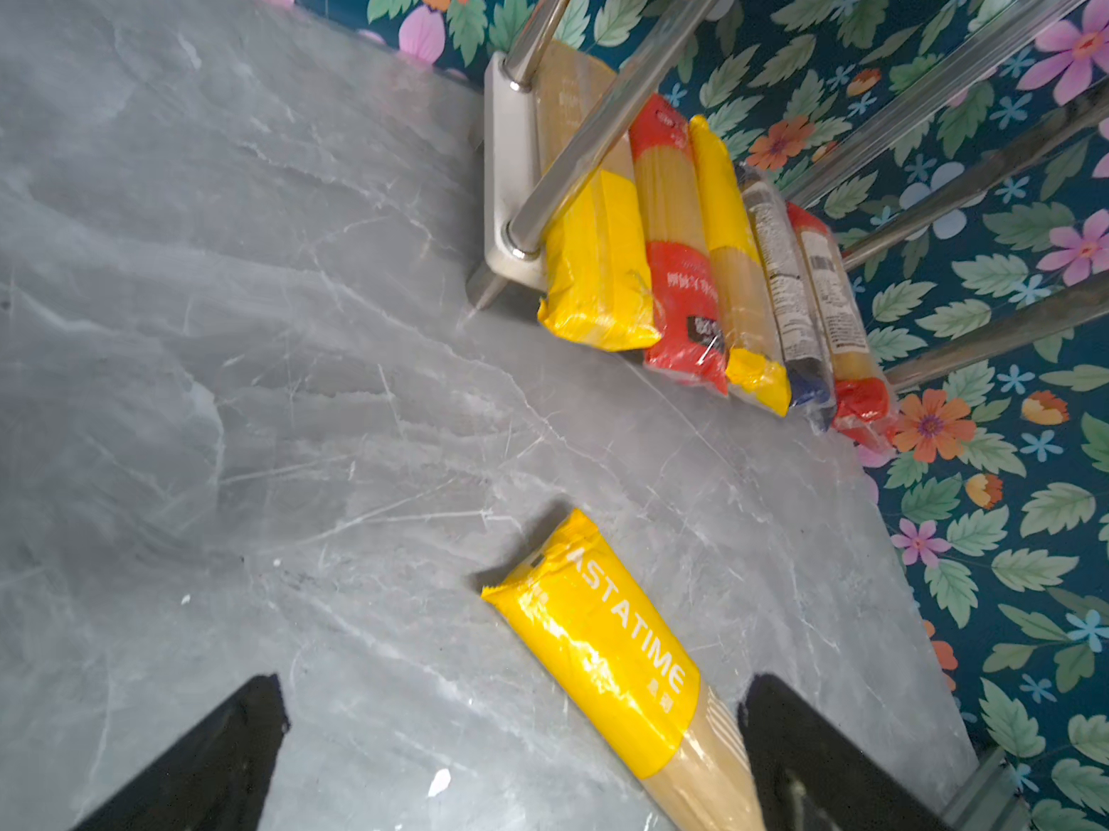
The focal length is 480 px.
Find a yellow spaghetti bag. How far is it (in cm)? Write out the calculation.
Position in the image: (571, 602)
Edges: (604, 736), (693, 661)
Span in the image = √((693 - 604)² + (736 - 661)²) = 116 px
Actual span ≈ 7.7 cm
Distance = focal length × actual span / span in the image = 480 × 7.7 / 116 = 31.9 cm
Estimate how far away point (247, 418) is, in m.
0.260
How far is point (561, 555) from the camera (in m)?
0.304
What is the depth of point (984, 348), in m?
0.459
